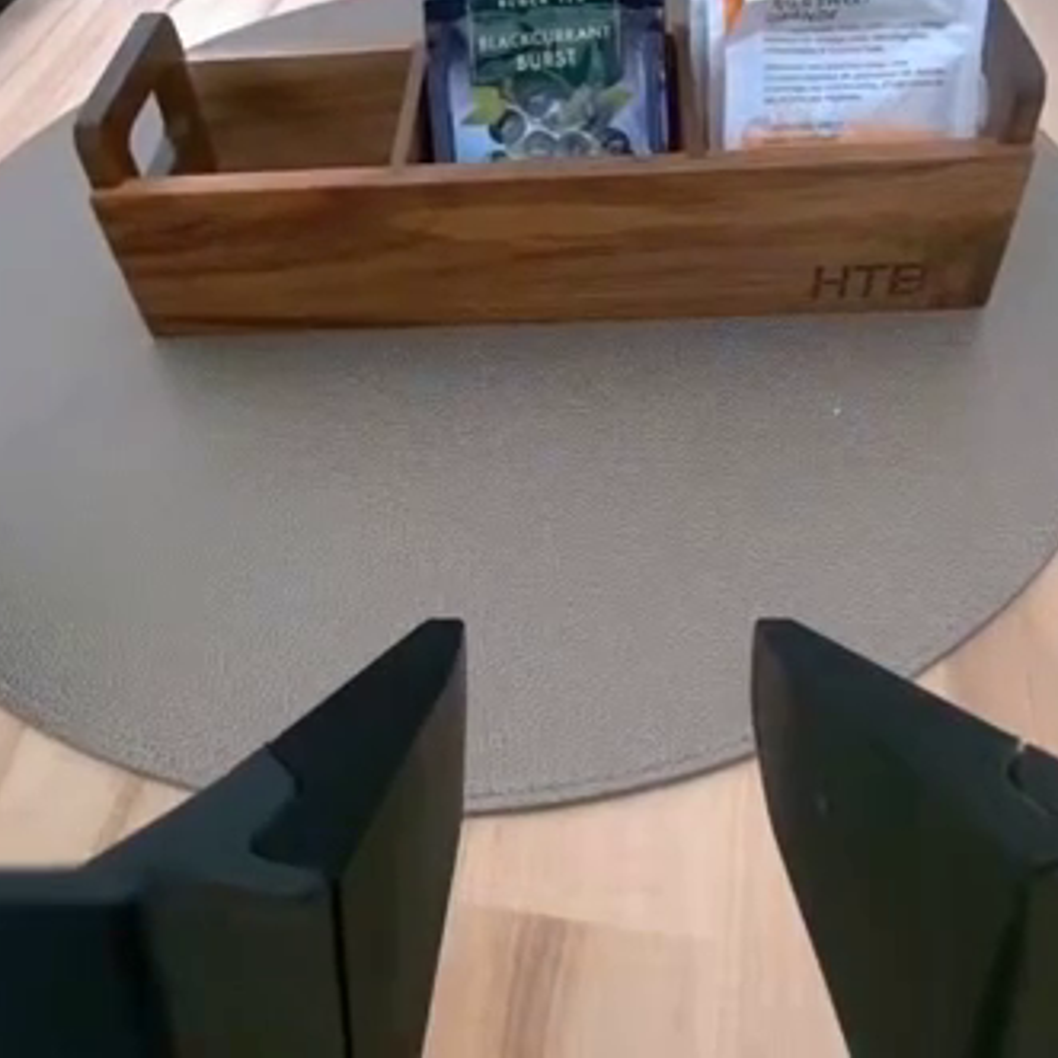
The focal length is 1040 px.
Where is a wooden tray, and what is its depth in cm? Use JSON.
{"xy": [302, 228], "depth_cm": 27.4}
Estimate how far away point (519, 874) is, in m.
0.194
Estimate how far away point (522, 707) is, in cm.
21.7
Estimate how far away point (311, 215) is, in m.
0.271
